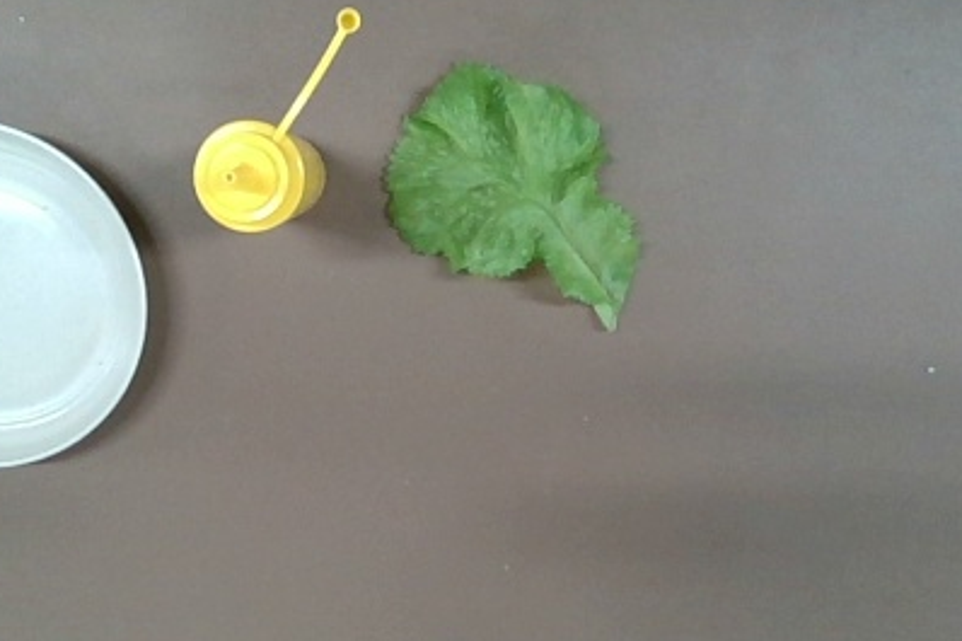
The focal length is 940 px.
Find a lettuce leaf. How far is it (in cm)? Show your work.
Location: (499, 156)
Edge pixels: (399, 139), (637, 229)
Size in the image = sqrt((637 - 399)^2 + (229 - 139)^2) = 254 px
Physical size ≈ 14.5 cm
Depth = focal length * physical size / size in the image = 940 * 14.5 / 254 = 53.7 cm
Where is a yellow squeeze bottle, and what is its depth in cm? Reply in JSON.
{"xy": [257, 172], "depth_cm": 38.8}
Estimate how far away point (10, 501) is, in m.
0.575
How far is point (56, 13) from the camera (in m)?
0.521
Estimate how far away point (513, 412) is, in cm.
56.4
